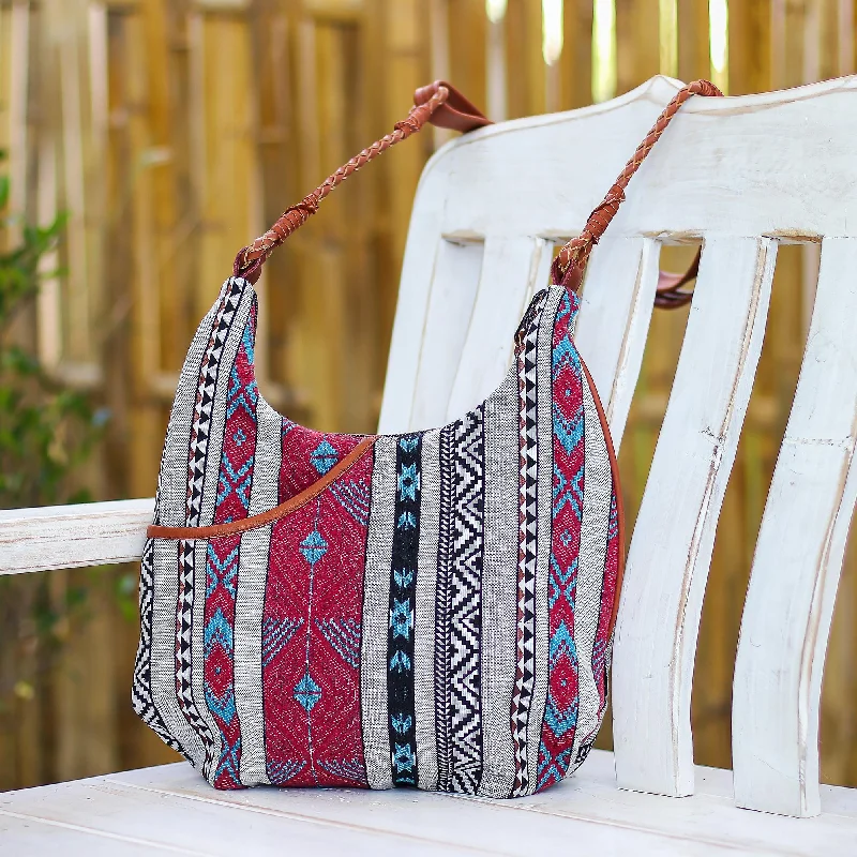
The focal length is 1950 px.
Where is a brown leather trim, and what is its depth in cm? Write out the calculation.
Location: (617, 497)
Edge pixels: (581, 358), (611, 634)
Apparent size = √((611 − 581)² + (634 − 358)²) = 278 px
Actual size ≈ 20.0 cm
Depth = focal length × actual size / apparent size = 1950 × 20.0 / 278 = 140.3 cm
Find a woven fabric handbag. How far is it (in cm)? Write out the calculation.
Location: (389, 558)
Edge pixels: (255, 783), (700, 81)
Apparent size = √((700 − 255)² + (783 − 81)²) = 831 px
Actual size ≈ 59.8 cm
Depth = focal length × actual size / apparent size = 1950 × 59.8 / 831 = 140.3 cm
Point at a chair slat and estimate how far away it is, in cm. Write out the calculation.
Location: (686, 516)
Edge pixels: (634, 786), (737, 238)
Apparent size = √((737 − 634)² + (786 − 238)²) = 558 px
Actual size ≈ 41.7 cm
Depth = focal length × actual size / apparent size = 1950 × 41.7 / 558 = 145.7 cm
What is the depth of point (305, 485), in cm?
142.7
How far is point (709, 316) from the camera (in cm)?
146.6
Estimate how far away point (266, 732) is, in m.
1.410
